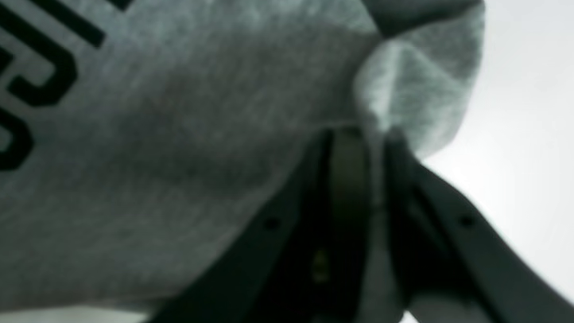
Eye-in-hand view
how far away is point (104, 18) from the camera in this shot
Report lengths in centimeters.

13.2 cm

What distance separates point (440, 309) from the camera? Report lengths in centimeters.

8.0 cm

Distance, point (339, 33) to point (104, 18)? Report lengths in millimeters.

64 mm

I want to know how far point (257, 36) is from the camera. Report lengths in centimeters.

13.1 cm

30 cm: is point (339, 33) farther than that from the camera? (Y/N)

N

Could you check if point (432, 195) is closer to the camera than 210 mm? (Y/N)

Y

